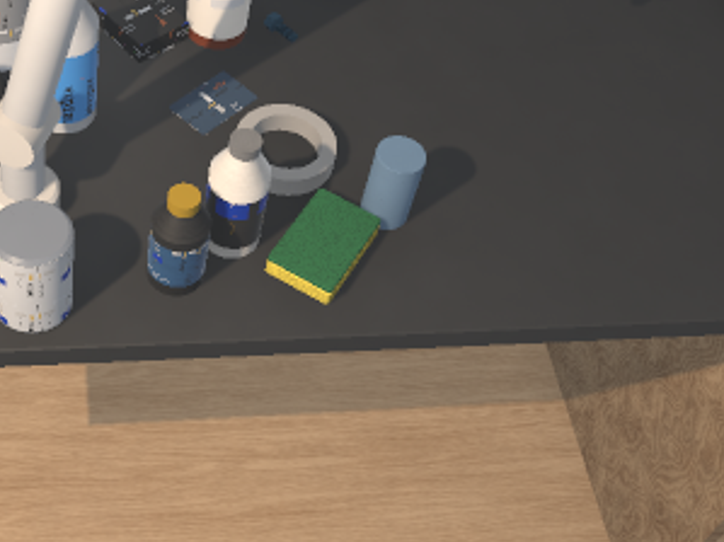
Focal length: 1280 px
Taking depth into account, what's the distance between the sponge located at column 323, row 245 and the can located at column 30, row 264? 0.30 m
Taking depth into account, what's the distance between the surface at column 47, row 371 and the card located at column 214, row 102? 0.82 m
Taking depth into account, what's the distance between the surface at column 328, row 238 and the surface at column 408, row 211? 0.10 m
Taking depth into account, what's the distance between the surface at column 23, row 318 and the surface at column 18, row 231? 0.09 m
